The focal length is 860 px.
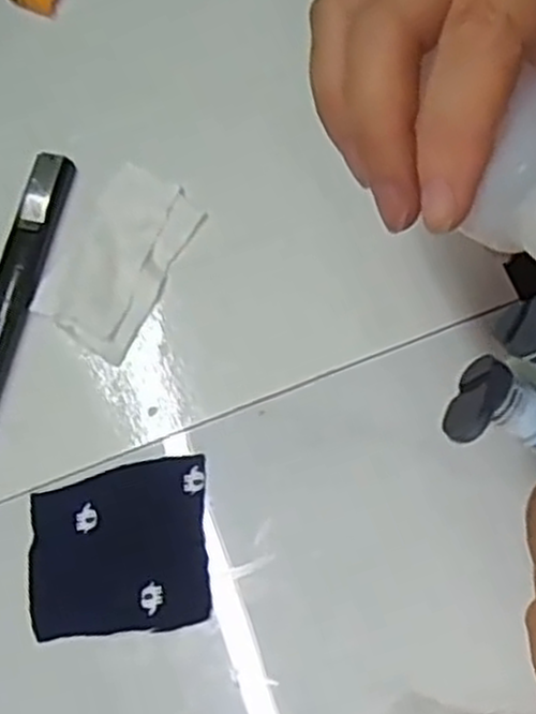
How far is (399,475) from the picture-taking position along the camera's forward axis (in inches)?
11.52

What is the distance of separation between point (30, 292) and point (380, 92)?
0.594 ft

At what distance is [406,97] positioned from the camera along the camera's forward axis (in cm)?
18.9

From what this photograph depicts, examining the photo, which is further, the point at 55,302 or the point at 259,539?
the point at 55,302

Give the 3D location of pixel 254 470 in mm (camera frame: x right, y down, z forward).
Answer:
(-5, 40, 298)

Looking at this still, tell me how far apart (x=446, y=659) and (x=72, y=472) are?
0.143 m

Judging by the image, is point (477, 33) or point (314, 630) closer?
point (477, 33)

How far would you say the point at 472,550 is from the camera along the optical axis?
0.915 ft

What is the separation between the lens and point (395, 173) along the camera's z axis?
0.190 m

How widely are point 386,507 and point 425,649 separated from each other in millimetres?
48

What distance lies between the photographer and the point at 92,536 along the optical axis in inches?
11.61

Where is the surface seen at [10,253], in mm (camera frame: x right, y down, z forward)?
(-98, -39, 328)

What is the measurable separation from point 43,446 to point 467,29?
206 mm

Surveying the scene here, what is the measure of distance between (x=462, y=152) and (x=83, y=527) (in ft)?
0.619

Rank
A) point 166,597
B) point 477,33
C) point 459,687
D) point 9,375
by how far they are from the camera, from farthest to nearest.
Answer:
point 9,375 → point 166,597 → point 459,687 → point 477,33

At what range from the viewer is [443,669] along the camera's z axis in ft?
0.860

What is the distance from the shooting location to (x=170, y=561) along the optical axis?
289 millimetres

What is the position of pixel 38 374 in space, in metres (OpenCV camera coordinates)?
(-0.086, 0.007, 0.320)

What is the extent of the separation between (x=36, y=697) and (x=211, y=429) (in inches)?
4.20

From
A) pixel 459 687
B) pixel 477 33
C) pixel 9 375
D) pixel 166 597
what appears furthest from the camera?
pixel 9 375

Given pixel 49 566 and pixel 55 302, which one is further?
pixel 55 302

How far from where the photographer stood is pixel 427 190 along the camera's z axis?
180 mm

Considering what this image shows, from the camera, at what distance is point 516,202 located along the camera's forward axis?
0.175 metres
